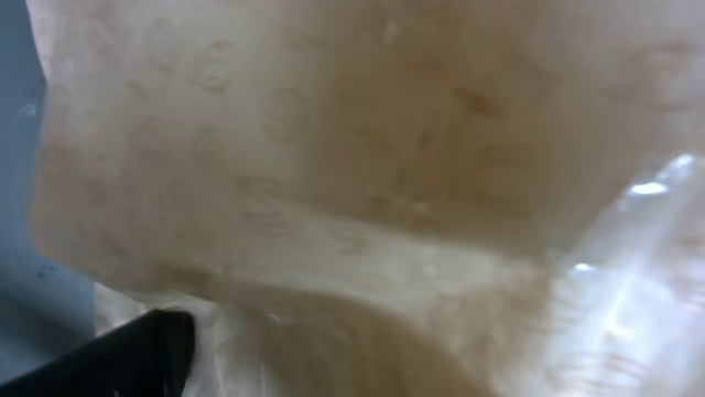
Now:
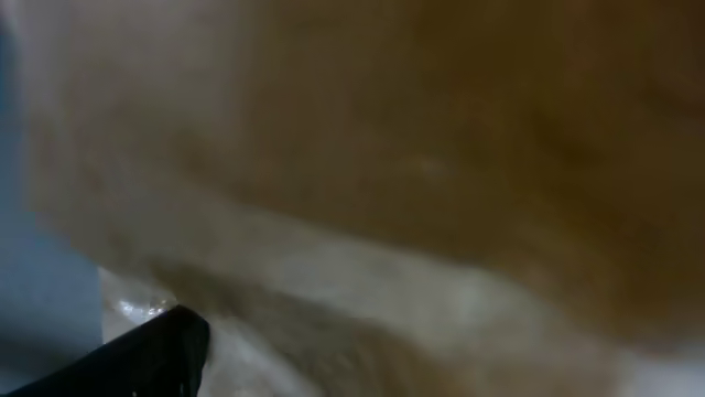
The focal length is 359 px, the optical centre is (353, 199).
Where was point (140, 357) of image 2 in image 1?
on the gripper
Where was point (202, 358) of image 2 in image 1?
on the gripper
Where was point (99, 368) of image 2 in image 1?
on the gripper
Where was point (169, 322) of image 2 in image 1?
on the gripper
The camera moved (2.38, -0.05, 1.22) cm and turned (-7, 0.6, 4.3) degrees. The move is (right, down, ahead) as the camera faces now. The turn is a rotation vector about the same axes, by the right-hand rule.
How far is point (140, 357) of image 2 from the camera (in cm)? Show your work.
Same point in image 1: it moves with the camera, so can't triangulate
Estimated depth ≈ 7.1 cm
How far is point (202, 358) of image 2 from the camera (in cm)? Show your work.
Same point in image 1: it moves with the camera, so can't triangulate
Estimated depth ≈ 10.0 cm
